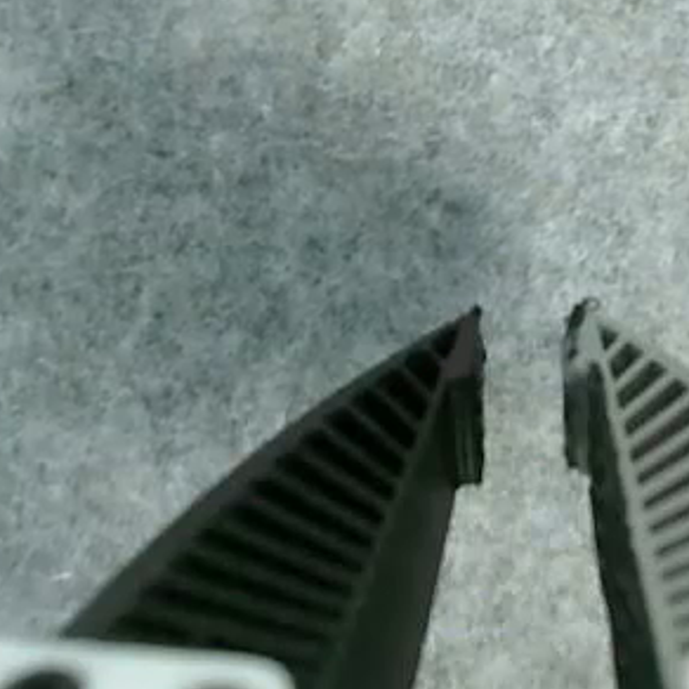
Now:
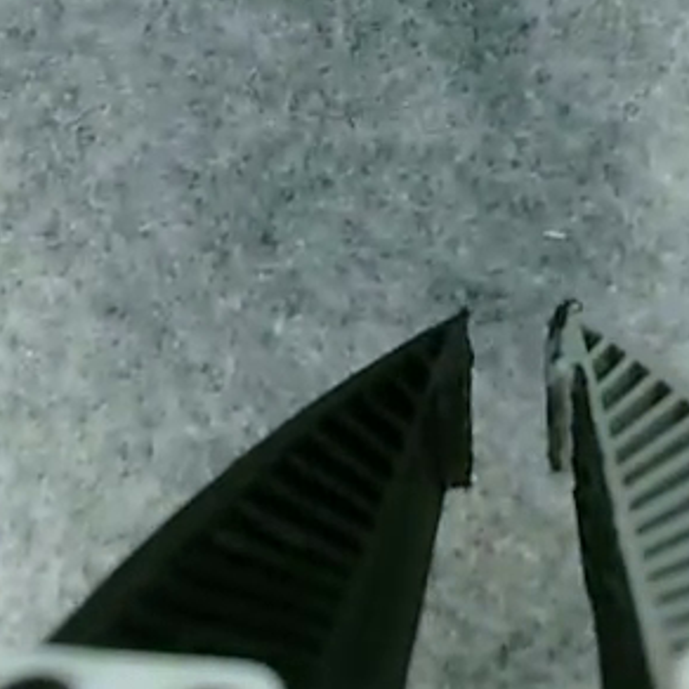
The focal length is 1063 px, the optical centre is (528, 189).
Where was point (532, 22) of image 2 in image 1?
out of view
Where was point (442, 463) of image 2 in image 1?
on the gripper
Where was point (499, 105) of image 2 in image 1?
out of view
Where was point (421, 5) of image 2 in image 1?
out of view
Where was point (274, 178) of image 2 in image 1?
out of view
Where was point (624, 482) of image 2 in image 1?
on the gripper
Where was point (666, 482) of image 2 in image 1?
on the gripper
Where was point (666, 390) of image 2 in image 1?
on the gripper
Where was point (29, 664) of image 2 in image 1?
on the gripper
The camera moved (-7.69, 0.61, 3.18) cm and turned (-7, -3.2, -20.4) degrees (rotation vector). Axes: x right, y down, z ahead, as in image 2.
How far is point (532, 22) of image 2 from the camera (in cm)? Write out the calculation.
Match in image 1: out of view, so can't triangulate
Depth by eye ~ 14.0 cm
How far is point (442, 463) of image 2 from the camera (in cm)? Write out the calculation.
Match in image 1: it moves with the camera, so can't triangulate
Depth by eye ~ 11.8 cm
